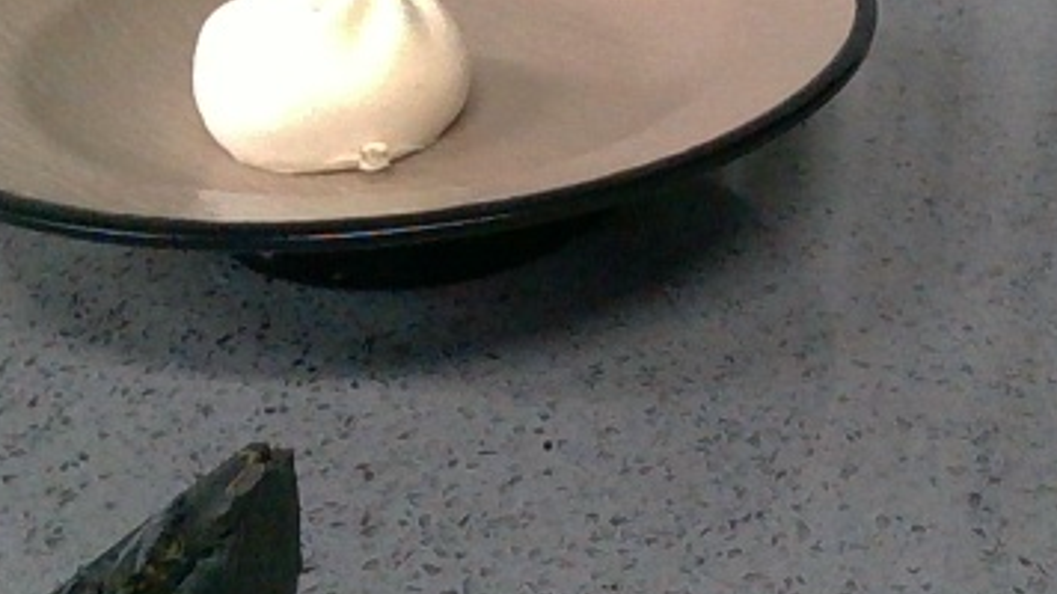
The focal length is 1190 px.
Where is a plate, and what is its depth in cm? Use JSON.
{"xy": [651, 25], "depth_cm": 31.2}
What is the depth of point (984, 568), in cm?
18.9
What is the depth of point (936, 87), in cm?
35.3
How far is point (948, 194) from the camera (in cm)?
29.7
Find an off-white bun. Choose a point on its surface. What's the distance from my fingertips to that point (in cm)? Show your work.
Where the fingertips would meet: at (750, 482), depth: about 10.0 cm
Off-white bun: at (331, 66), depth: about 23.6 cm
Ahead = object depth - fingertip depth = 23.6 - 10.0 = 13.6 cm
Right of the fingertips: about -7.3 cm
Down from the fingertips: about -5.2 cm
Distance = sqrt(ahead^2 + right^2 + down^2) = sqrt(13.6^2 + (-7.3)^2 + (-5.2)^2) = 16.3 cm
